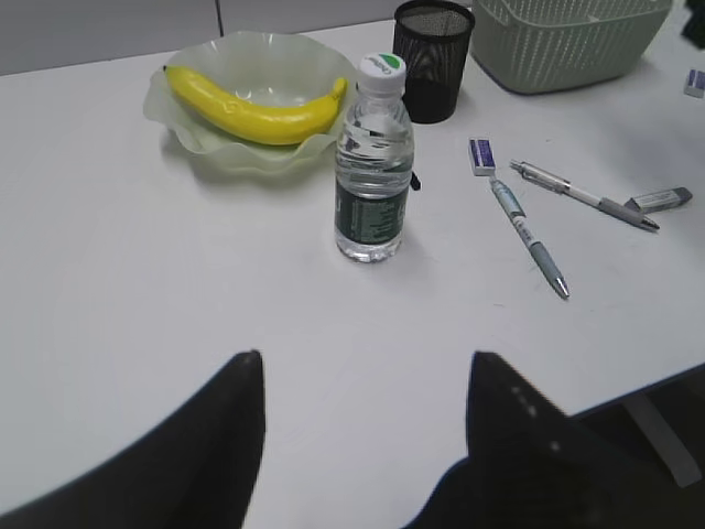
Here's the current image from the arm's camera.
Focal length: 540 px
Question: How wide does the bottle at (373, 189) measure?
Answer: Close to 5.6 cm.

Question: How far into the scene is the bottle at (373, 189), counting from the camera?
Answer: The bottle at (373, 189) sits about 38.6 cm away.

